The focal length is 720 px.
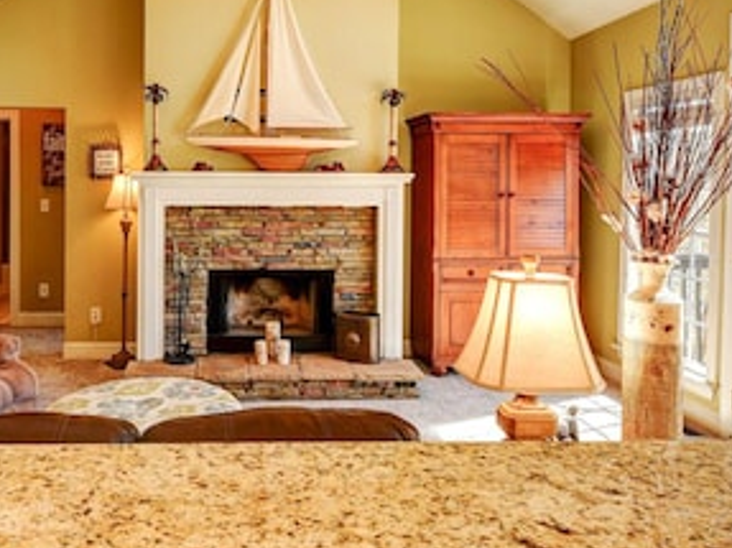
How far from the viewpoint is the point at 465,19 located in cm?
558

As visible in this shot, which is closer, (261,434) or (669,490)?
(669,490)

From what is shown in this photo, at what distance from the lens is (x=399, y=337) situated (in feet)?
17.0

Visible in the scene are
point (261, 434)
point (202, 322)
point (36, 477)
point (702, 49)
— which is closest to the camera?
point (36, 477)

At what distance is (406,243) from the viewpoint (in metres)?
5.66

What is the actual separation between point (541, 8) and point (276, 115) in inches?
89.6

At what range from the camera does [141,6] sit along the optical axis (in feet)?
17.0

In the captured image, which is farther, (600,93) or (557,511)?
(600,93)

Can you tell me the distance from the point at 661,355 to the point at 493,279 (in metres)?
0.52

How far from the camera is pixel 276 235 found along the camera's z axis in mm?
5016

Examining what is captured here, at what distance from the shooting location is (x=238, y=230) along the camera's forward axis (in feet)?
16.2

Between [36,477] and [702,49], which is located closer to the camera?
[36,477]

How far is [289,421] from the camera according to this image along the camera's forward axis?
69.4 inches

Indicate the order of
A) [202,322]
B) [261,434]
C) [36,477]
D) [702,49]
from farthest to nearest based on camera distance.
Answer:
1. [202,322]
2. [702,49]
3. [261,434]
4. [36,477]

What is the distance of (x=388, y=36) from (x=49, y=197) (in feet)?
11.8

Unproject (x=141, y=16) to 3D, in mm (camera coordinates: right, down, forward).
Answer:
(-1737, -1999, 5185)

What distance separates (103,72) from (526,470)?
16.2ft

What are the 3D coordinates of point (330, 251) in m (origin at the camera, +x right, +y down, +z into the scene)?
(-0.27, -0.18, 5.11)

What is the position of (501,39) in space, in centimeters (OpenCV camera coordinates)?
(103, -185, 564)

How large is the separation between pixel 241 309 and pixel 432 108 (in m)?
2.15

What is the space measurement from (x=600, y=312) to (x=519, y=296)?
405cm

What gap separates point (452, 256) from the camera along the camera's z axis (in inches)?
204

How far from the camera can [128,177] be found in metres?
4.90
